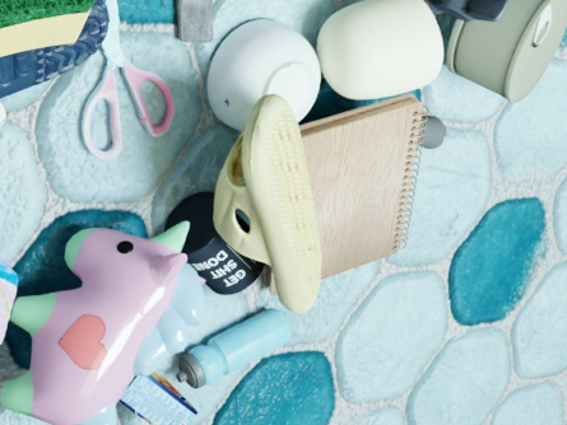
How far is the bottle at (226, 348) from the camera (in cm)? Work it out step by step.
Edges: (180, 376), (288, 320)
Actual span: about 12.6 cm
Apparent span = sqrt((288 - 180)^2 + (376 - 320)^2) = 122 px
Focal length: about 1170 px
Depth = focal length * actual span / apparent span = 1170 * 12.6 / 122 = 120.8 cm
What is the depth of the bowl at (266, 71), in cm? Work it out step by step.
Edges: (206, 76), (321, 76)
Actual span: about 10.9 cm
Apparent span = 321 - 206 = 115 px
Depth = focal length * actual span / apparent span = 1170 * 10.9 / 115 = 110.9 cm
